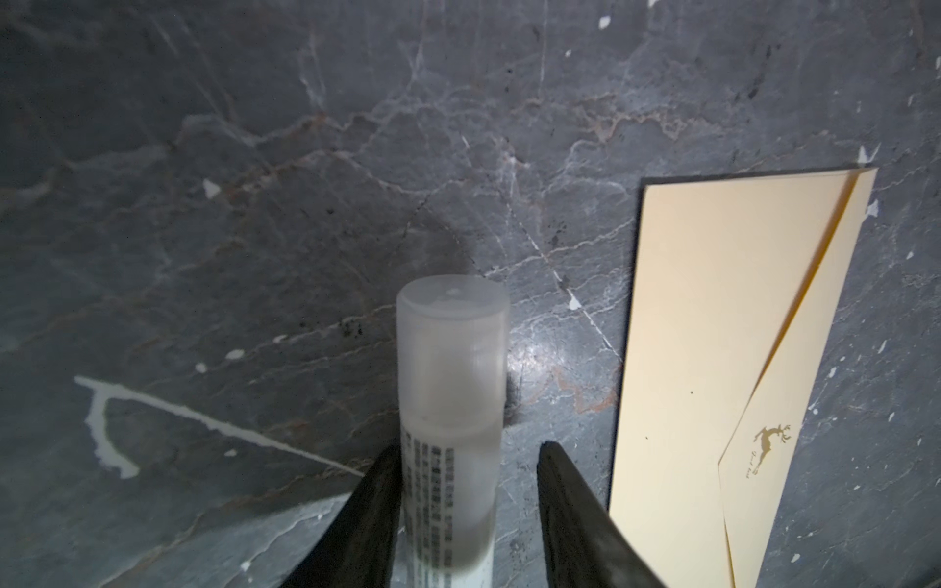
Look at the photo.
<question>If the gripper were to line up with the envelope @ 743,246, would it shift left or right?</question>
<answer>Pretty sure it's right.</answer>
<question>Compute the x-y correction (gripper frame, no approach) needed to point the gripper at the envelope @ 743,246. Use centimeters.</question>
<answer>Shift 9.7 cm to the right and 4.5 cm up.</answer>
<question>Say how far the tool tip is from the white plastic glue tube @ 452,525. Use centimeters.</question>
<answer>About 1.8 cm straight-line.</answer>
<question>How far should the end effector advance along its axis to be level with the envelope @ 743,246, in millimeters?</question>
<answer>The envelope @ 743,246: 45 mm.</answer>
